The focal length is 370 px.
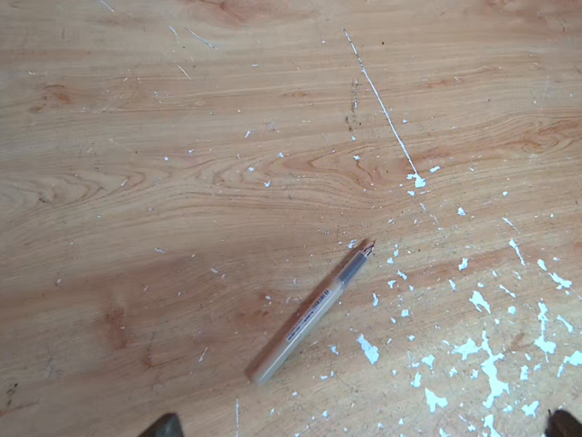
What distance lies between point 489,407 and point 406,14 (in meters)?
0.368

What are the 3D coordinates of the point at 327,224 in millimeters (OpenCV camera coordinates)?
(31, 4, 293)

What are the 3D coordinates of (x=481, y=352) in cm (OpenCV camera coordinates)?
(14.3, 9.4, 25.4)

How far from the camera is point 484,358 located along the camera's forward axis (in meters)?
0.253

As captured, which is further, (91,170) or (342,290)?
(91,170)

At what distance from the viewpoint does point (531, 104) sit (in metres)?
0.347

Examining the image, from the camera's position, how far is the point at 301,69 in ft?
1.158

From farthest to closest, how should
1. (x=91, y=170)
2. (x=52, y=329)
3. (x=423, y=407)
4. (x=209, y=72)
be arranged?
(x=209, y=72)
(x=91, y=170)
(x=52, y=329)
(x=423, y=407)

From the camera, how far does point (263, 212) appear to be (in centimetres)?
29.6

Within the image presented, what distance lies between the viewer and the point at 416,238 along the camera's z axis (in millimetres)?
289

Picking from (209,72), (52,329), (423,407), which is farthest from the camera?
(209,72)

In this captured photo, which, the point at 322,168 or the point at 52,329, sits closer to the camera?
the point at 52,329

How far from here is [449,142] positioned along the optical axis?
0.326 meters

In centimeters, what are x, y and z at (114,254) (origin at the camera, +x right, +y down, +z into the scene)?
(-11.7, 2.3, 28.3)

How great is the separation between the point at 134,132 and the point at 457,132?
0.917ft

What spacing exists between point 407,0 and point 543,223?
272 millimetres

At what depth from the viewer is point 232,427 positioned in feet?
0.788

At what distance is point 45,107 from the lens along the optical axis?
32.8 cm

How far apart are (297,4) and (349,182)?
7.79 inches

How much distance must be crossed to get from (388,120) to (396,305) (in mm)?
161

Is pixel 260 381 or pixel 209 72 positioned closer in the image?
pixel 260 381

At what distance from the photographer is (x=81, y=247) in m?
0.285

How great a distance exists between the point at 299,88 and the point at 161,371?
23.8 centimetres
